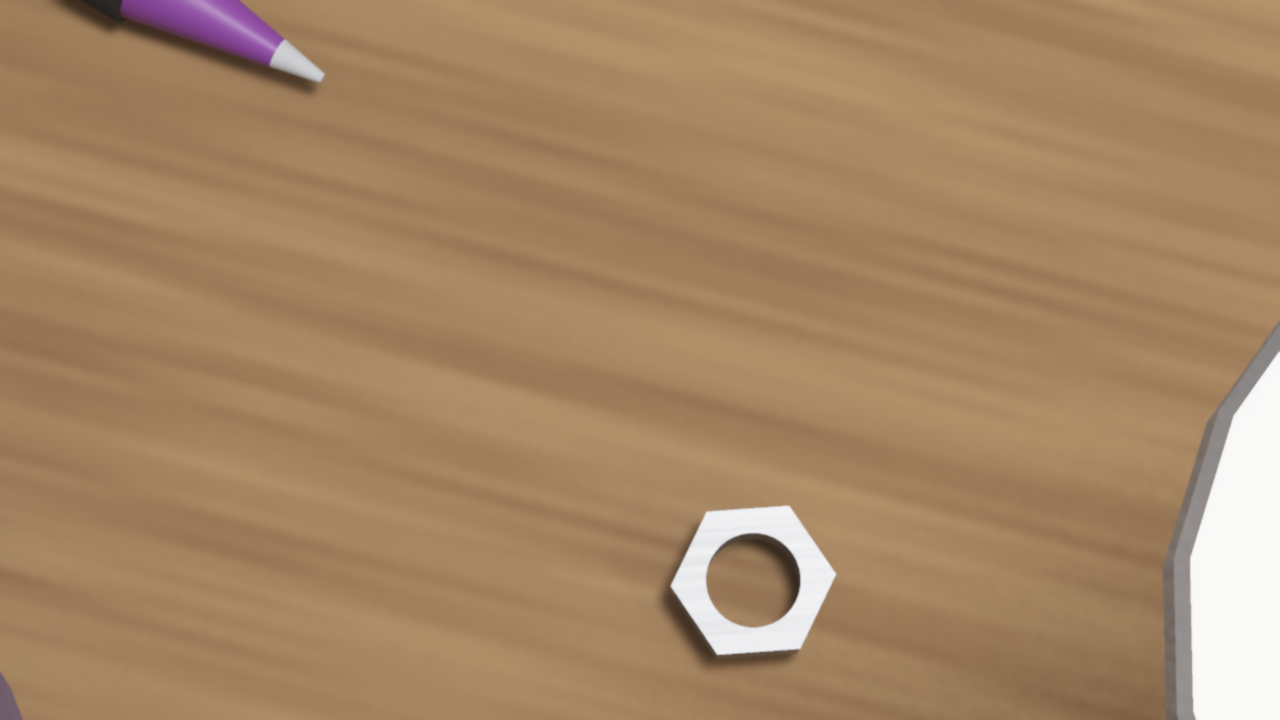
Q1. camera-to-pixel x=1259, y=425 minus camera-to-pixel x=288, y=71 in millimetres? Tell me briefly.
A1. Approximately -311 mm.

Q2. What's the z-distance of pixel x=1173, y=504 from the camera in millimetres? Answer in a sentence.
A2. I'd estimate 598 mm.

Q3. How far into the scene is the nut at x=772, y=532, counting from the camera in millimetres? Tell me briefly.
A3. Roughly 587 mm from the viewpoint.

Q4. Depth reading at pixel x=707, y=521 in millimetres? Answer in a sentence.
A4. Pixel x=707, y=521 sits about 588 mm away.

